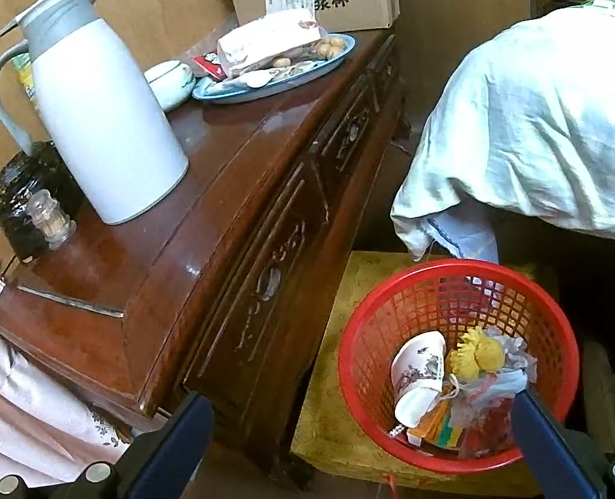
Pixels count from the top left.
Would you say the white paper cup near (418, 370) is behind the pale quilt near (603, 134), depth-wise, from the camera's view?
yes
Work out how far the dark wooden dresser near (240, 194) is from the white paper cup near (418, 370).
25.6 centimeters
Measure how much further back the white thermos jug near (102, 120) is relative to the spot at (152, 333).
6.4 centimeters
